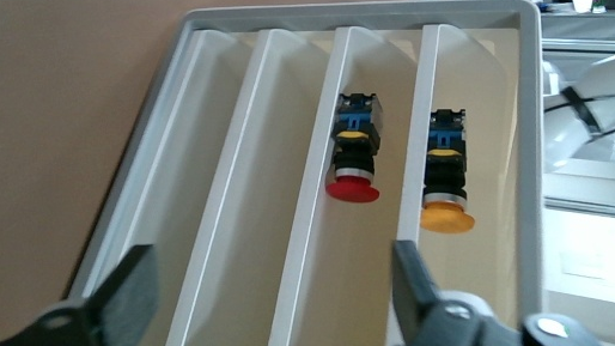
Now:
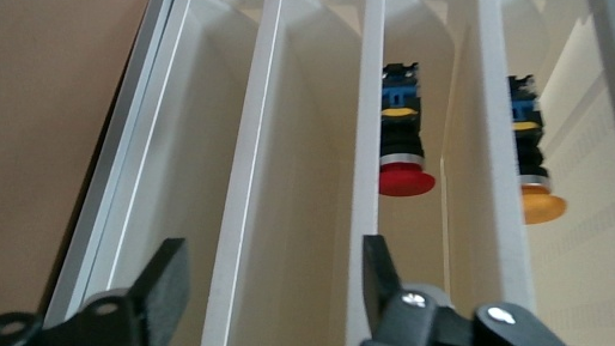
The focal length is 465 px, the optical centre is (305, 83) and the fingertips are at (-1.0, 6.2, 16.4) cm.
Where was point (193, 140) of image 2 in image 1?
[202, 149]
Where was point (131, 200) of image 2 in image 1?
[139, 201]
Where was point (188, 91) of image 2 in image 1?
[202, 105]
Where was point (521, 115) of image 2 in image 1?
[447, 143]
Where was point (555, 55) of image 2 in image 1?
[512, 88]
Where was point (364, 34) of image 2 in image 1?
[327, 70]
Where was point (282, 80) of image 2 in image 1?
[274, 101]
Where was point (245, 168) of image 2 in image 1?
[224, 178]
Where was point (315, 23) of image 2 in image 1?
[302, 55]
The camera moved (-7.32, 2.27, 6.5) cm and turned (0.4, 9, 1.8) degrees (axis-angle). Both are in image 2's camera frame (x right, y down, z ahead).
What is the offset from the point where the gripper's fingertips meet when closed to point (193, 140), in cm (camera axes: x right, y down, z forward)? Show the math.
Same point in image 1: (202, 149)
Lens distortion: small
Corrected for the turn = (202, 149) rotated by (-0.4, -9, -1.8) degrees = (124, 160)
Parallax in x = 124 - 193 = -69 px
Pixels from centre = 124 - 305 = -181 px
Depth = (focal length * move right - pixels from centre * move ahead) / parallax = (465 * (-7.32) - (-181) * 6.5) / (-69) = (-3403.8 - (-1176.5)) / (-69) = -2227.3 / (-69) = 32.3 cm
Right of the camera = (x - centre x) * depth / focal length = (193 - 305) * 32.3 / 465 = -7.8 cm
Down from the camera = (y - centre y) * depth / focal length = (140 - 83) * 32.3 / 465 = 4.0 cm
From the fingertips = (right, down, depth) - fingertips = (-7.8, 4.0, 32.3) - (-1.0, 6.2, 16.4) = (-6.8, -2.2, 15.9) cm
Between the fingers? no
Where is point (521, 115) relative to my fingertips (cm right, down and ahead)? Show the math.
Same point in image 1: (447, 143)
Lens distortion: small
Corrected for the turn = (447, 143) rotated by (-0.4, -9, -1.8) degrees = (372, 141)
Parallax in x = 372 - 521 = -149 px
Pixels from centre = 372 - 305 = 67 px
Depth = (focal length * move right - pixels from centre * move ahead) / parallax = (465 * (-7.32) - 67 * 6.5) / (-149) = (-3403.8 - 435.5) / (-149) = -3839.3 / (-149) = 25.8 cm
Right of the camera = (x - centre x) * depth / focal length = (521 - 305) * 25.8 / 465 = 12.0 cm
Down from the camera = (y - centre y) * depth / focal length = (115 - 83) * 25.8 / 465 = 1.8 cm
From the fingertips = (right, down, depth) - fingertips = (12.0, 1.8, 25.8) - (-1.0, 6.2, 16.4) = (13.0, -4.4, 9.4) cm
Between the fingers? no
